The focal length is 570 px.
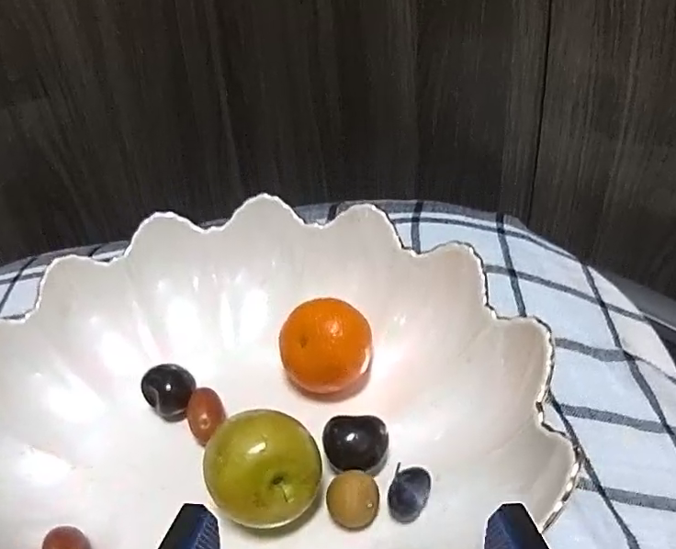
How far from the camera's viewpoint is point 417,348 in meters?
0.275

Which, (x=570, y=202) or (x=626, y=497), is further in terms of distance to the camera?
(x=570, y=202)

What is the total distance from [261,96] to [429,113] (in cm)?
21.9

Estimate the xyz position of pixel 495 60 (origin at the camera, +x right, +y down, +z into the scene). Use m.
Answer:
(0.119, -0.170, 0.407)

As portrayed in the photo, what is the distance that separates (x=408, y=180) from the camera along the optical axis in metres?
0.533

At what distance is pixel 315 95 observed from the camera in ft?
1.830

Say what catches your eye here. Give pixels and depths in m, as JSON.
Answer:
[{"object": "blueberry", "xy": [409, 492], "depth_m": 0.213}, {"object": "white scalloped bowl", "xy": [50, 318], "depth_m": 0.282}, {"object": "green fruit", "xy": [262, 466], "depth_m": 0.202}]

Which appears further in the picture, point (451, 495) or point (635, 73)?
point (635, 73)

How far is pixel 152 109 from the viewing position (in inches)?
22.96

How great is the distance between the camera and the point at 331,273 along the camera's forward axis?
306 mm

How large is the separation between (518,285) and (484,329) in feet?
0.352

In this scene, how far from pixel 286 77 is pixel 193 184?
18.1cm

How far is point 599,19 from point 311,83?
29.6 cm

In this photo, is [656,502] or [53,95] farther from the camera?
[53,95]

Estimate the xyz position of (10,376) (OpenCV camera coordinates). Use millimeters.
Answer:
(-172, 48, 259)

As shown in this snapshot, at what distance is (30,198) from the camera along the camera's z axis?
0.504 meters

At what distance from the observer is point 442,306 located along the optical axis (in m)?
0.268

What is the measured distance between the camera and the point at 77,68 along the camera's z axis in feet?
1.623
